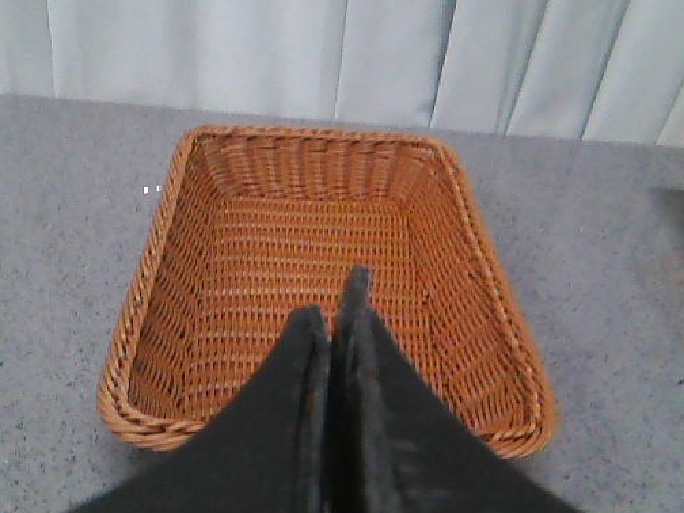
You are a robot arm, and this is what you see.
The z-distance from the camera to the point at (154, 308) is 16.6 inches.
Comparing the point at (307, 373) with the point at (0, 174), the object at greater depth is the point at (0, 174).
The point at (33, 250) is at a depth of 21.0 inches.
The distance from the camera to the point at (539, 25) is 28.2 inches.
